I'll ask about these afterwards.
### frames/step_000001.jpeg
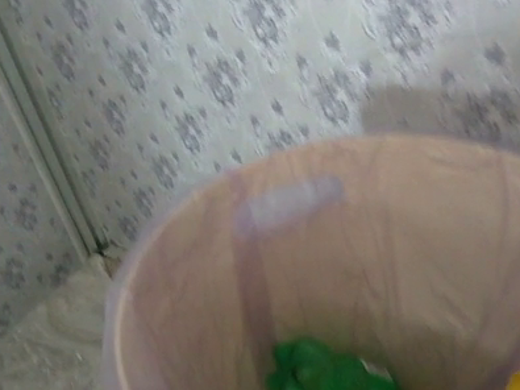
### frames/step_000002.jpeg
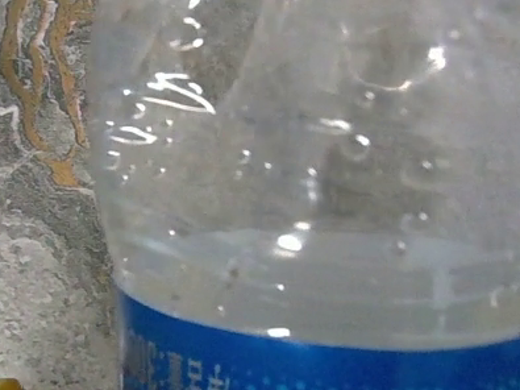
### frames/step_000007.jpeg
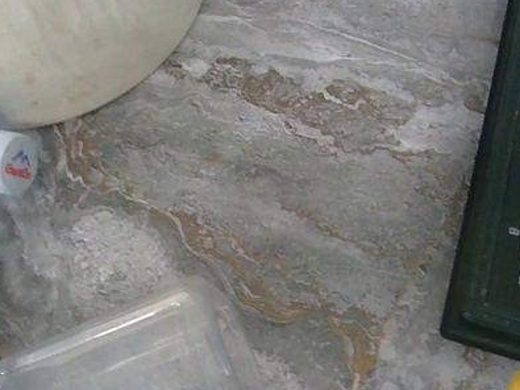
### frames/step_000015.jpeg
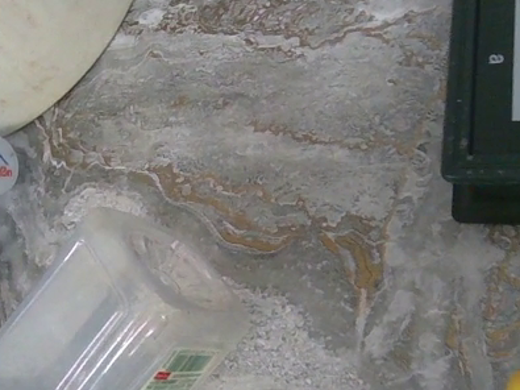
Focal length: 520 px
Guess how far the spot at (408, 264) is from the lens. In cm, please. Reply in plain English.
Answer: In camera coordinates, the spot at (408, 264) has a depth of 18.5 centimetres.
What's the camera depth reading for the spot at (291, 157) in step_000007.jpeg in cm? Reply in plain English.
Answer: The camera sees the spot at (291, 157) in step_000007.jpeg at a depth of 27.5 centimetres.
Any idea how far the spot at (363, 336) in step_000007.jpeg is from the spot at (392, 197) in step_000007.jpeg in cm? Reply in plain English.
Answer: From the spot at (363, 336) in step_000007.jpeg to the spot at (392, 197) in step_000007.jpeg it is 7.2 centimetres.
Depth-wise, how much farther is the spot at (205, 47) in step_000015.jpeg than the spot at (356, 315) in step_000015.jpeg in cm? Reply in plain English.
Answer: Depth-wise, the spot at (205, 47) in step_000015.jpeg exceeds the spot at (356, 315) in step_000015.jpeg by 7.8 centimetres.
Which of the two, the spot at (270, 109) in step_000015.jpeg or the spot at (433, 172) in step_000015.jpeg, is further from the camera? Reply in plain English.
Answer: From the camera's viewpoint, the farther of the spot at (270, 109) in step_000015.jpeg and the spot at (433, 172) in step_000015.jpeg is the spot at (270, 109) in step_000015.jpeg.
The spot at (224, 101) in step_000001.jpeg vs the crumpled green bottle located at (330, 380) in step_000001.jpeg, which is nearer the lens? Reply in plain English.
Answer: Between the spot at (224, 101) in step_000001.jpeg and the crumpled green bottle located at (330, 380) in step_000001.jpeg, the one that comes first in depth is the crumpled green bottle located at (330, 380) in step_000001.jpeg.
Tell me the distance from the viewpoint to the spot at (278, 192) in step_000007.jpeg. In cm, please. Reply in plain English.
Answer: The distance from the camera to the spot at (278, 192) in step_000007.jpeg is 26.7 centimetres.
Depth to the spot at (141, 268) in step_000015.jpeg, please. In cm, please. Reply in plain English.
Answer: Looking through the camera, the spot at (141, 268) in step_000015.jpeg is about 16.5 centimetres away.
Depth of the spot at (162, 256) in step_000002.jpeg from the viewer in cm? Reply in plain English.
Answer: From where the picture was taken, the spot at (162, 256) in step_000002.jpeg is about 10.2 centimetres away.
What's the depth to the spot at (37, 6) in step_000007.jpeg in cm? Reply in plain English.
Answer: The depth at the spot at (37, 6) in step_000007.jpeg is 22.5 centimetres.
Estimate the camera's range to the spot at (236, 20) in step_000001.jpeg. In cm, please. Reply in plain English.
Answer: The spot at (236, 20) in step_000001.jpeg appears at a camera distance of 43.2 centimetres.
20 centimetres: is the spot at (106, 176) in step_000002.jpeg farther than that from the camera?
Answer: no
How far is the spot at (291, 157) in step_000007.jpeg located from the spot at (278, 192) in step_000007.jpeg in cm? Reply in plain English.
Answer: The segment joining the spot at (291, 157) in step_000007.jpeg and the spot at (278, 192) in step_000007.jpeg has a length of 2.2 centimetres.
